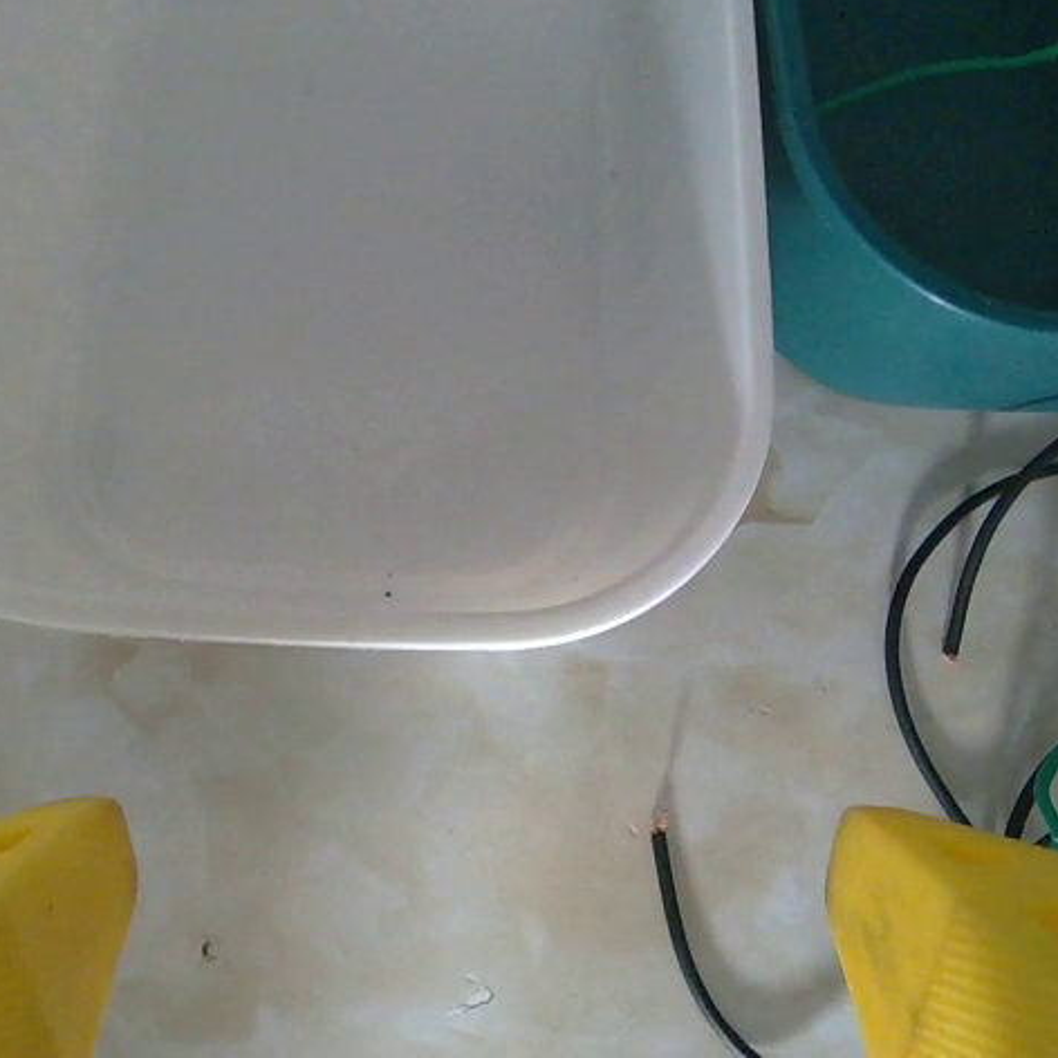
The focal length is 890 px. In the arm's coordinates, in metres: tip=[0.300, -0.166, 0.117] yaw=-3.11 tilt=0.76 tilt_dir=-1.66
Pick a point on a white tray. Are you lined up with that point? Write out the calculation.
White tray: pixel (288, 319)
Going straight down, the gripper lands at: (424, 823)
Offset right in the image ≈ -0.037 m
Offset up in the image ≈ 0.118 m
Image right, in the arm's axes = (cos(yaw), sin(yaw)) = (cos(-3.11), sin(-3.11)) = (-1.000, -0.032)
Image up, in the arm's axes = (-sin(yaw), cos(yaw)) = (0.032, -1.000)
Move = offset right * image right + offset up * image up = -0.037 * (-1.000, -0.032) + 0.118 * (0.032, -1.000) = (0.041, -0.117) m
New position = tip + move = (0.300, -0.166) + (0.041, -0.117) = (0.341, -0.283) m
Length of the move = sqrt(0.041^2 + (-0.117)^2) = 0.124 m
Lined up (within 0.02 m)? 0.124 >= 0.02, so no
